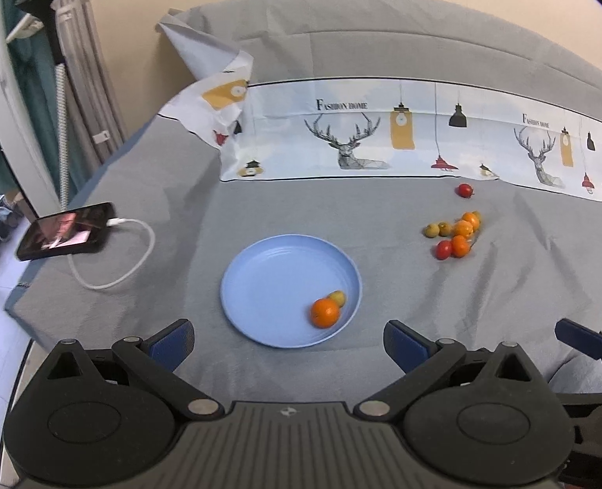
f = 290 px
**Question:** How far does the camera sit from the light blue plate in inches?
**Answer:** 18in

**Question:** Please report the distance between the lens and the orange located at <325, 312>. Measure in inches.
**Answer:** 14in

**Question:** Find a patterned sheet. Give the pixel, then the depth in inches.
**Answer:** <378, 139>, 28in

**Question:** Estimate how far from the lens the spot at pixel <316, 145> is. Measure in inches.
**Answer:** 28in

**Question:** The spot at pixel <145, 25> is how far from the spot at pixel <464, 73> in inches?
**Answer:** 38in

